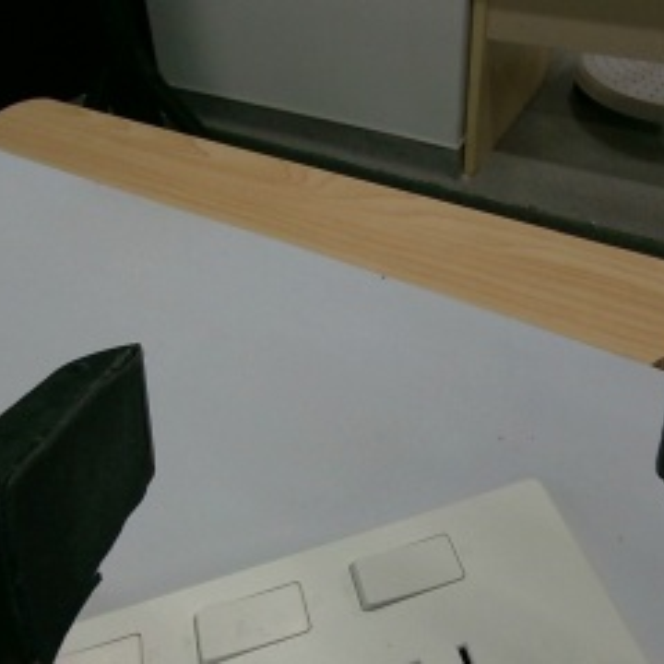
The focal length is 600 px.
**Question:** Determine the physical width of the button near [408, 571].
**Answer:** approximately 1.2 centimetres

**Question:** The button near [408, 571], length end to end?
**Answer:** approximately 2.8 centimetres

